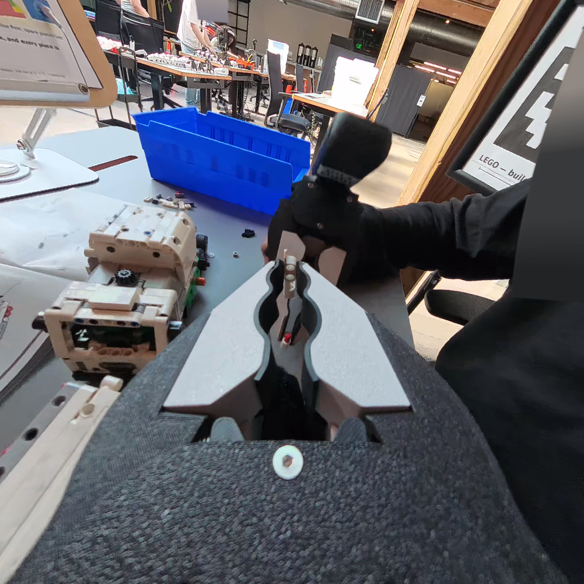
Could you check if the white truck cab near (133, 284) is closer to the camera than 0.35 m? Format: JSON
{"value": true}
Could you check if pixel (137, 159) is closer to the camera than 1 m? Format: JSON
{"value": true}
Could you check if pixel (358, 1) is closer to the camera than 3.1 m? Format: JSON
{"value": false}
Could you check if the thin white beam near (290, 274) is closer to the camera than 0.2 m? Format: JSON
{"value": true}
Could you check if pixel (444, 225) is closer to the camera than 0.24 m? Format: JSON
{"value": false}
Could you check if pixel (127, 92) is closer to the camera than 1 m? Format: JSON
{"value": false}
